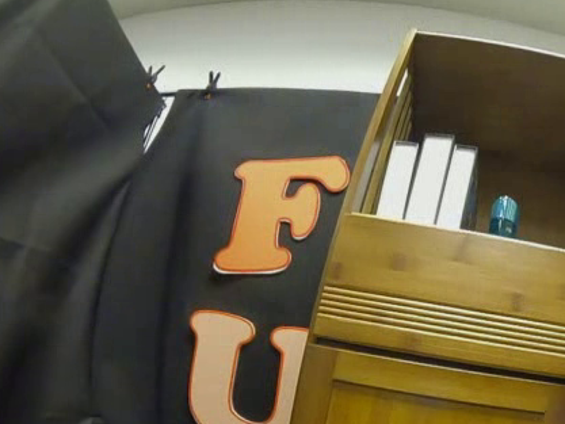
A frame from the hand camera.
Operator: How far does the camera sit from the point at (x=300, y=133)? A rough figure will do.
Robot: About 39 inches
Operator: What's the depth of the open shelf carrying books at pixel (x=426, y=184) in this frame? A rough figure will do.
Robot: About 20 inches
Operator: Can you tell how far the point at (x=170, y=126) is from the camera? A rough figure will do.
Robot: About 44 inches
